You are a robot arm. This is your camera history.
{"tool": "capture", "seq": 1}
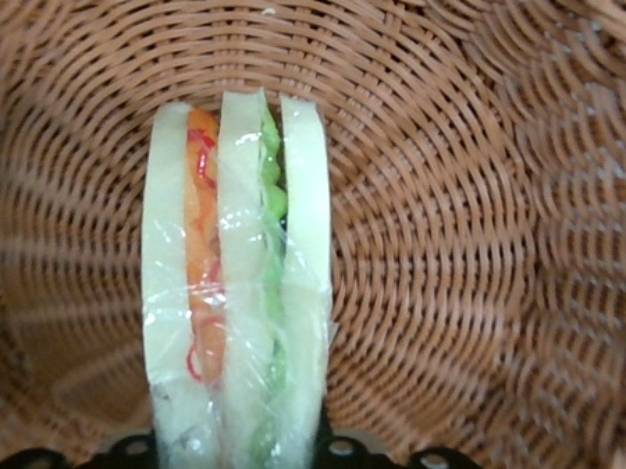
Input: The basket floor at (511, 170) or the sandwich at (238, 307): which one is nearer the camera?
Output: sandwich
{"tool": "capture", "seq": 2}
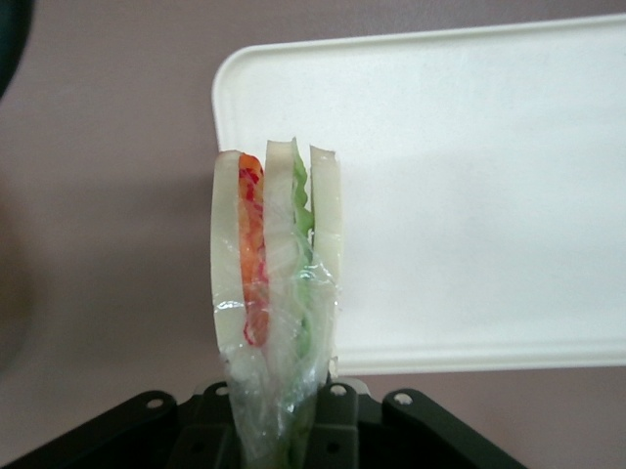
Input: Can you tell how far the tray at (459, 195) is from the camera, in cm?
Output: 29.2
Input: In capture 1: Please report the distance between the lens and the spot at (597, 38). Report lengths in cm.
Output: 14.6
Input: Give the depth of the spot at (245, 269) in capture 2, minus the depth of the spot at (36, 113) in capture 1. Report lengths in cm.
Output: -5.8
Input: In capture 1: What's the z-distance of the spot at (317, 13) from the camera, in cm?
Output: 18.6
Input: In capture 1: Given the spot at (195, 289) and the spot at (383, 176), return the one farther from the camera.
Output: spot at (383, 176)
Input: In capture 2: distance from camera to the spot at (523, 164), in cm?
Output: 28.2
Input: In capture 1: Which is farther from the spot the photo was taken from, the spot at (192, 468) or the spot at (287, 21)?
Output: spot at (287, 21)
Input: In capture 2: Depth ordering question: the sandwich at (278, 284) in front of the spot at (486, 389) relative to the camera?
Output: yep
